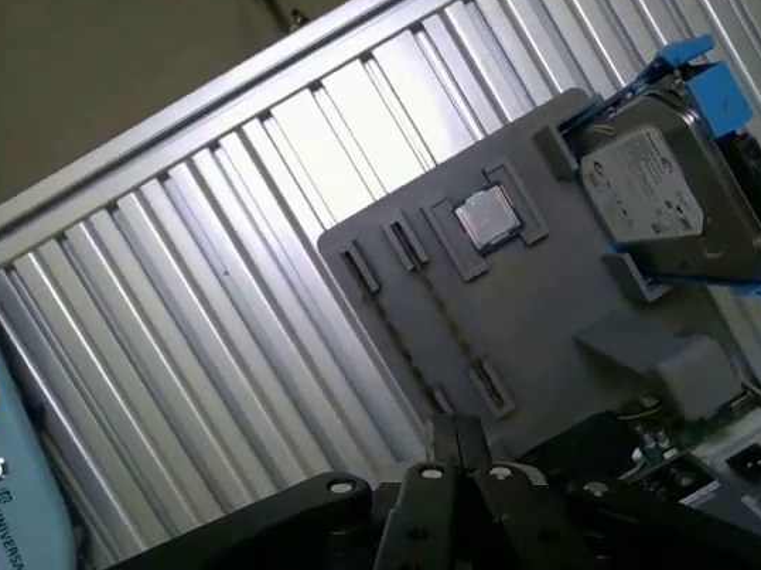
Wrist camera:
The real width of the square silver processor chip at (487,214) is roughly 1.4 inches.
